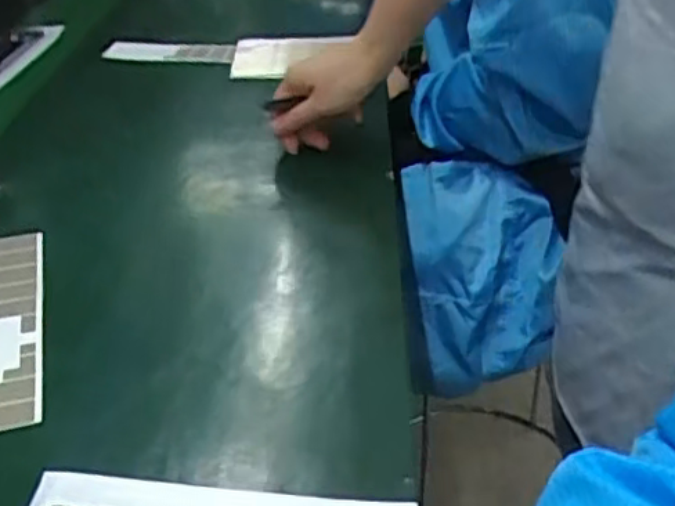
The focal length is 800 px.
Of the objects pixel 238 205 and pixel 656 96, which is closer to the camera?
pixel 656 96

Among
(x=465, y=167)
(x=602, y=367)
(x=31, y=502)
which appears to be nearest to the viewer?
(x=31, y=502)

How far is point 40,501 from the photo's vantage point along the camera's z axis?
0.414m

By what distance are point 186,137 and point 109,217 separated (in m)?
0.152

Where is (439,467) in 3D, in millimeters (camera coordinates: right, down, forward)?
(163, 346, 1290)

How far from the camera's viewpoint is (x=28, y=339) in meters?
0.533

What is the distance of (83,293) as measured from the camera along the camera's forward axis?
22.80 inches

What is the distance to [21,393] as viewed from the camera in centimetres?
49.1

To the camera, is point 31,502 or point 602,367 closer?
point 31,502

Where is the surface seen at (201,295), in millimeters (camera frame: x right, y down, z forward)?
(-102, 32, 596)

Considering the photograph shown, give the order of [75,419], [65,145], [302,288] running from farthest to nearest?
[65,145], [302,288], [75,419]

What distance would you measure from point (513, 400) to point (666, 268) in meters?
0.884

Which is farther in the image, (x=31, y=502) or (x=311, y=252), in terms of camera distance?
(x=311, y=252)

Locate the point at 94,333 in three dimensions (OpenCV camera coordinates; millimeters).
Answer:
(-166, 55, 542)

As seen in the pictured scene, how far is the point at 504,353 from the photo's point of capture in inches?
35.46

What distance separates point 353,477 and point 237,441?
70 millimetres

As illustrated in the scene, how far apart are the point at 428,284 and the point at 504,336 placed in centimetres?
10.6

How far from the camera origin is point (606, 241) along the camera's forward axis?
0.648 metres

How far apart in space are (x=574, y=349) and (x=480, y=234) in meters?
0.186

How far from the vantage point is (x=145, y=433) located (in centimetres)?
46.0

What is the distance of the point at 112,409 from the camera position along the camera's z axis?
0.483 metres

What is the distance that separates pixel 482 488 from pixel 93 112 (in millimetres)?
860

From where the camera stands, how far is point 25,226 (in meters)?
0.650
